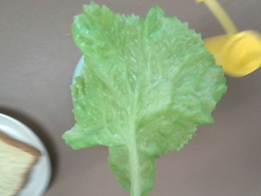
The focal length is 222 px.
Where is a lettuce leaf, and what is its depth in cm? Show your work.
Position in the image: (142, 107)
Edge pixels: (74, 149), (184, 22)
Apparent span = sqrt((184 - 74)^2 + (149 - 22)^2) = 168 px
Real span ≈ 11.5 cm
Depth = focal length * real span / apparent span = 222 * 11.5 / 168 = 15.2 cm
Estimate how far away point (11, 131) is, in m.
0.385
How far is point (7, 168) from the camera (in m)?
0.390
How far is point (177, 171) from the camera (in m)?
0.450
